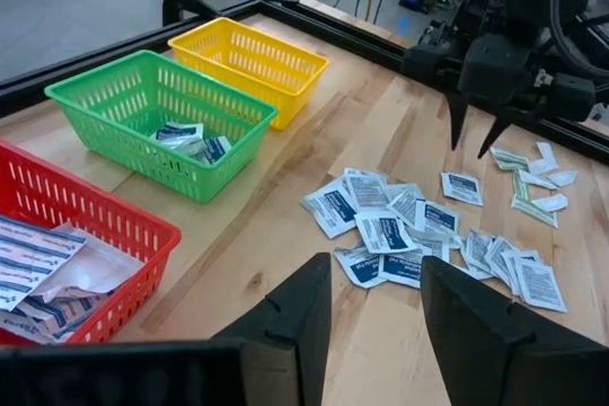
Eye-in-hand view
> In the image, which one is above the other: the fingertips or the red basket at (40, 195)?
The red basket at (40, 195).
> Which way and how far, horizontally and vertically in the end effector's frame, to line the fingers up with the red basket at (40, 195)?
Left: 0.220 m, then down: 0.022 m.
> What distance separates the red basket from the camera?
Approximately 0.246 m.
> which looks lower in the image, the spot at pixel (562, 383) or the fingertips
The spot at pixel (562, 383).
